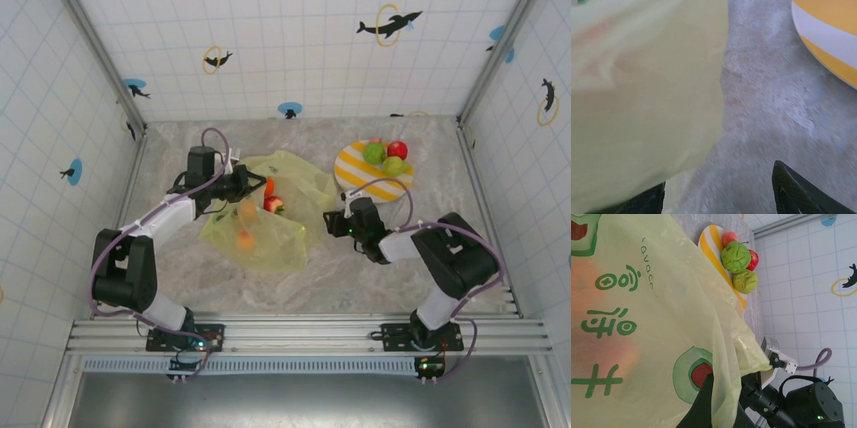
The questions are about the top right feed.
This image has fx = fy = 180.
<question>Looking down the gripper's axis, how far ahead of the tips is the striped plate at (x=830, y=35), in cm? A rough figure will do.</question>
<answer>8 centimeters along the approach axis.</answer>
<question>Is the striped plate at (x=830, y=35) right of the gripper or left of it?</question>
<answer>Going by the photo, right.</answer>
